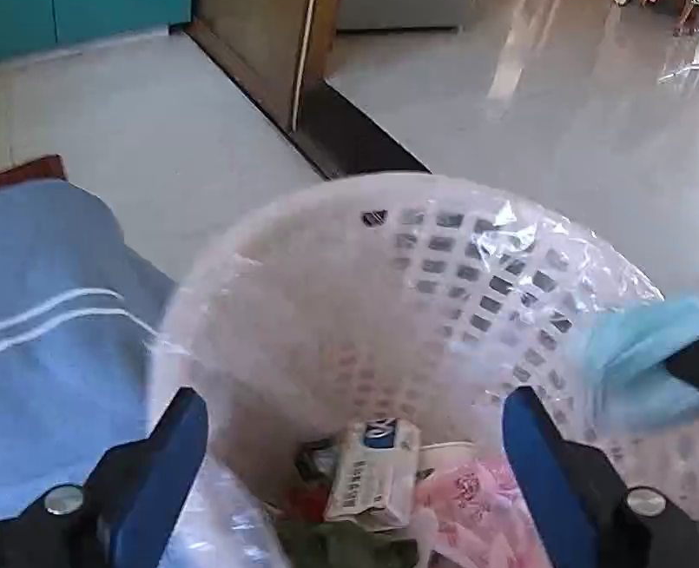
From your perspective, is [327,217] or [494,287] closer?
[327,217]

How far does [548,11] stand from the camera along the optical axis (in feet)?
8.11

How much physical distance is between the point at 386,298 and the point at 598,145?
142.4cm

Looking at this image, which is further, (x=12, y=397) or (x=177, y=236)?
(x=177, y=236)

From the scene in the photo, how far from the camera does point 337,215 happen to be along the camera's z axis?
28.2 cm

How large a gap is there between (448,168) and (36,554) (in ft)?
4.02

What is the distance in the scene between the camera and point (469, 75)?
1.61 metres

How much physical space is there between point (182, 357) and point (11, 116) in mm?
1229

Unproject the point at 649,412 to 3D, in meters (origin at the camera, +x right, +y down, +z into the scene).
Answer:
(0.114, 0.050, 0.176)

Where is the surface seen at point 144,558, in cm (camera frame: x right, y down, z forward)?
(-3.4, 4.6, 7.6)

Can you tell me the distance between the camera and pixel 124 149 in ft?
3.42

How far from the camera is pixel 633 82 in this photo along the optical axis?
198.4 cm

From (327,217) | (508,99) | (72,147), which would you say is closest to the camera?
(327,217)

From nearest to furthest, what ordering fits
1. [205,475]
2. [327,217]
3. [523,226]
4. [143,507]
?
[143,507], [205,475], [327,217], [523,226]

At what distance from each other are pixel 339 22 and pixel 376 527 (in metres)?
1.59

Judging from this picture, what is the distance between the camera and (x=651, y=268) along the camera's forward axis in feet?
3.67

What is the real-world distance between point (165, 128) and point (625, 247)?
110.5cm

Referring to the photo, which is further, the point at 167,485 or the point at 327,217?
the point at 327,217

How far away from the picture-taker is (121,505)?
0.07m

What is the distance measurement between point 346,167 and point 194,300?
925 mm

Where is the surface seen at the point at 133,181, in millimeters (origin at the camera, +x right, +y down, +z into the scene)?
(-430, -200, 986)

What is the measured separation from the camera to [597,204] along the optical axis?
49.02 inches

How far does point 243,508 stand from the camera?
156mm
